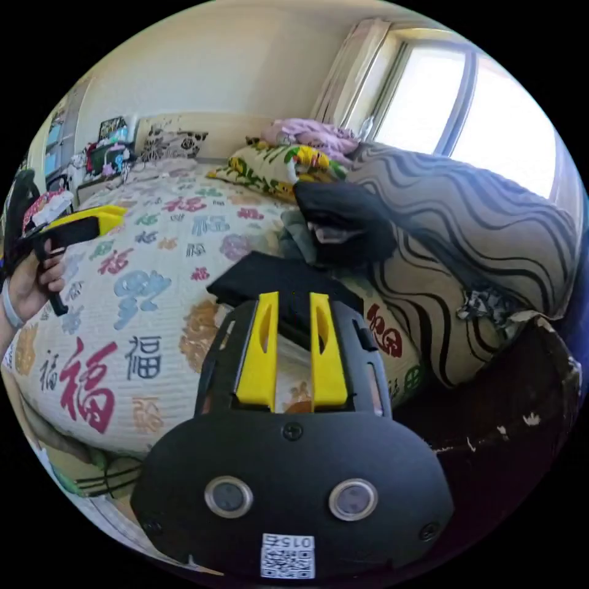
| the spot at pixel (446, 330) observed depth | 358mm |
| the spot at pixel (186, 334) or the spot at pixel (215, 314) in front | the spot at pixel (186, 334) |
| 3D dist the spot at pixel (446, 330) to the spot at pixel (186, 334) | 633mm |
| the spot at pixel (254, 227) vs the spot at pixel (145, 346) closest | the spot at pixel (145, 346) |
| dist the spot at pixel (386, 301) to the spot at pixel (215, 314) | 535mm |
| the spot at pixel (386, 301) depth value | 550mm |
